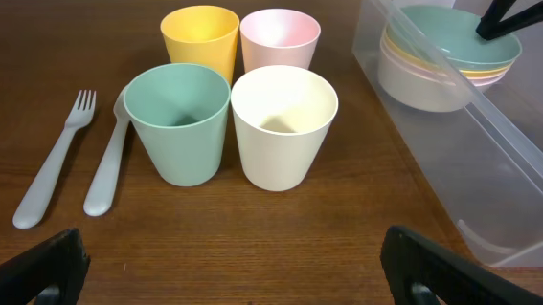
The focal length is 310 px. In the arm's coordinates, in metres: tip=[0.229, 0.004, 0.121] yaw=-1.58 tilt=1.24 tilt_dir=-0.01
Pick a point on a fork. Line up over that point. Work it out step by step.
Fork: pixel (35, 201)
Going straight down, the gripper lands: below the image
Error right in the image ~ -0.165 m
Error up in the image ~ 0.094 m
Image right, in the arm's axes = (cos(yaw), sin(yaw)) = (cos(-1.58), sin(-1.58)) = (-0.009, -1.000)
Image up, in the arm's axes = (-sin(yaw), cos(yaw)) = (1.000, -0.009)
Move = error right * image right + error up * image up = -0.165 * (-0.009, -1.000) + 0.094 * (1.000, -0.009) = (0.095, 0.164) m
New position = tip + move = (0.229, 0.004) + (0.095, 0.164) = (0.324, 0.168) m
Length of the move = sqrt(0.095**2 + 0.164**2) = 0.190 m
Already lined up (within 0.02 m)? 0.190 >= 0.02, so no
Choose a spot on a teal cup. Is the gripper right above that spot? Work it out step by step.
Teal cup: pixel (177, 94)
Going straight down, the gripper lands: below the image
Error right in the image ~ -0.053 m
Error up in the image ~ 0.172 m
Image right, in the arm's axes = (cos(yaw), sin(yaw)) = (cos(-1.58), sin(-1.58)) = (-0.009, -1.000)
Image up, in the arm's axes = (-sin(yaw), cos(yaw)) = (1.000, -0.009)
Move = error right * image right + error up * image up = -0.053 * (-0.009, -1.000) + 0.172 * (1.000, -0.009) = (0.172, 0.051) m
New position = tip + move = (0.229, 0.004) + (0.172, 0.051) = (0.401, 0.055) m
Length of the move = sqrt(0.172**2 + 0.051**2) = 0.179 m
Lined up (within 0.02 m)? 0.179 >= 0.02, so no
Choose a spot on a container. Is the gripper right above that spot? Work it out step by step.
Container: pixel (476, 143)
Going straight down, the gripper lands: below the image
Error right in the image ~ 0.162 m
Error up in the image ~ 0.099 m
Image right, in the arm's axes = (cos(yaw), sin(yaw)) = (cos(-1.58), sin(-1.58)) = (-0.009, -1.000)
Image up, in the arm's axes = (-sin(yaw), cos(yaw)) = (1.000, -0.009)
Move = error right * image right + error up * image up = 0.162 * (-0.009, -1.000) + 0.099 * (1.000, -0.009) = (0.098, -0.163) m
New position = tip + move = (0.229, 0.004) + (0.098, -0.163) = (0.327, -0.159) m
Length of the move = sqrt(0.098**2 + (-0.163)**2) = 0.190 m
Lined up (within 0.02 m)? 0.190 >= 0.02, so no
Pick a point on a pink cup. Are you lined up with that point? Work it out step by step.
Pink cup: pixel (280, 31)
Going straight down, the gripper lands: below the image
Error right in the image ~ 0.045 m
Error up in the image ~ 0.268 m
Image right, in the arm's axes = (cos(yaw), sin(yaw)) = (cos(-1.58), sin(-1.58)) = (-0.009, -1.000)
Image up, in the arm's axes = (-sin(yaw), cos(yaw)) = (1.000, -0.009)
Move = error right * image right + error up * image up = 0.045 * (-0.009, -1.000) + 0.268 * (1.000, -0.009) = (0.268, -0.047) m
New position = tip + move = (0.229, 0.004) + (0.268, -0.047) = (0.497, -0.043) m
Length of the move = sqrt(0.268**2 + (-0.047)**2) = 0.272 m
Lined up (within 0.02 m)? 0.272 >= 0.02, so no
